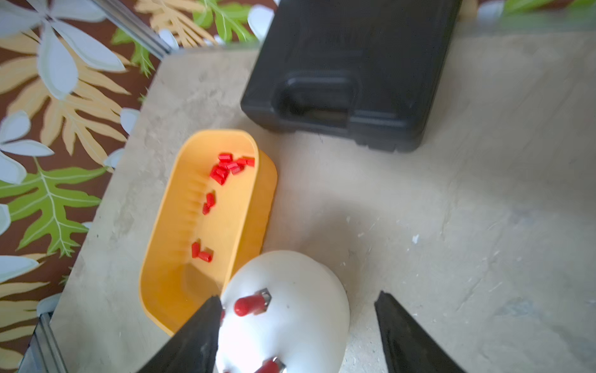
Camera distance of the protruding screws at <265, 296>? 15.9cm.
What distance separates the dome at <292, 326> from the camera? 14.9cm.
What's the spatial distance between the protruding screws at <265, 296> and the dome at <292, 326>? 2.7cm.
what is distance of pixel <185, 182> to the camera 34.2cm.
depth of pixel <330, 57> 24.7cm.
